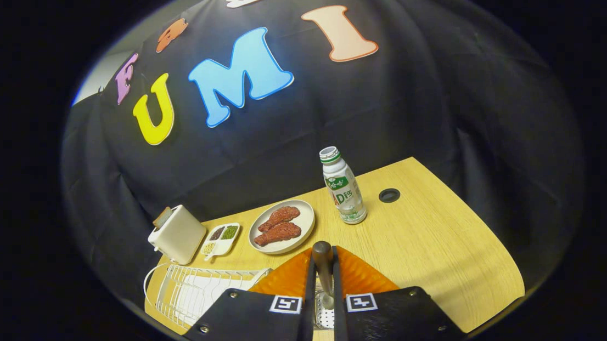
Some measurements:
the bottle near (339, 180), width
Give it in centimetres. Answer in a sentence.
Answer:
From the image, the width of the bottle near (339, 180) is estimated at 5.4 centimetres.
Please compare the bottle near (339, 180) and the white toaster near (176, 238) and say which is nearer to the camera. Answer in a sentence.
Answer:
Comparing the bottle near (339, 180) with the white toaster near (176, 238), the nearer to the camera is the bottle.
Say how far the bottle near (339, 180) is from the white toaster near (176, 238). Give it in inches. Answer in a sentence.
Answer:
The bottle near (339, 180) and the white toaster near (176, 238) sit about 22.3 inches from each other.
